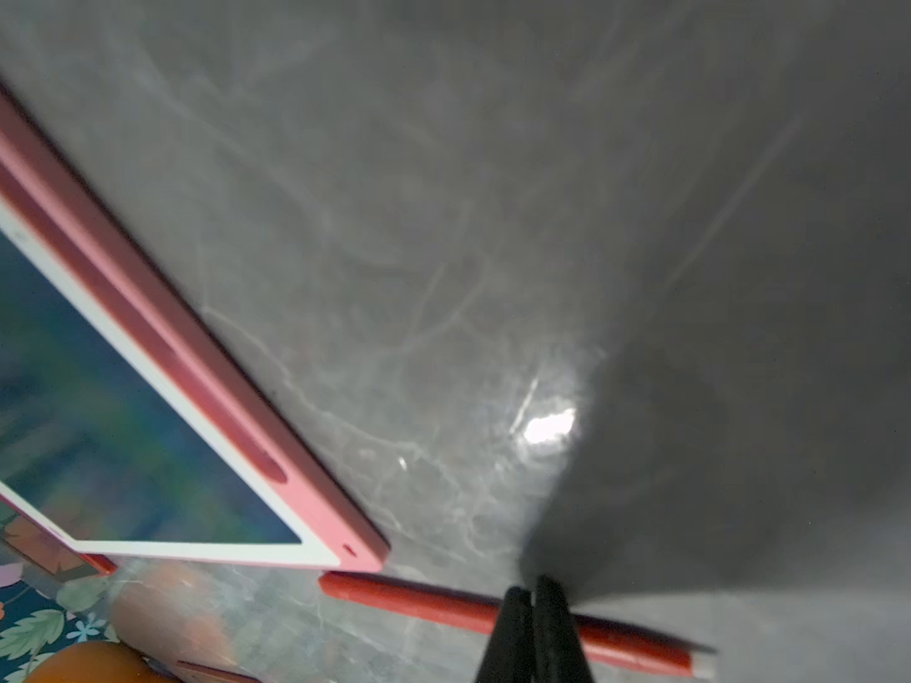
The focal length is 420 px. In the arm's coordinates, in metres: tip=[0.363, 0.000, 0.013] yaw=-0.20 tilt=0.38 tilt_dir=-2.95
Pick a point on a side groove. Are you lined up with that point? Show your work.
Side groove: at (114, 288)
Spot straight below the gripper: (521, 587)
Gap right in the picture ≈ -0.082 m
Gap up in the picture ≈ 0.061 m
Picture right, in the arm's axes = (cos(yaw), sin(yaw)) = (cos(-0.20), sin(-0.20)) = (0.980, -0.199)
Picture up, in the arm's axes = (-sin(yaw), cos(yaw)) = (0.199, 0.980)
Move = gap right × picture right + gap up × picture up = -0.082 × (0.980, -0.199) + 0.061 × (0.199, 0.980) = (-0.068, 0.076) m
New position = tip + move = (0.363, 0.000) + (-0.068, 0.076) = (0.295, 0.076) m
Distance to move = √((-0.068)² + 0.076²) = 0.102 m
Lined up (within 0.02 m)? 0.102 ≥ 0.02, so no
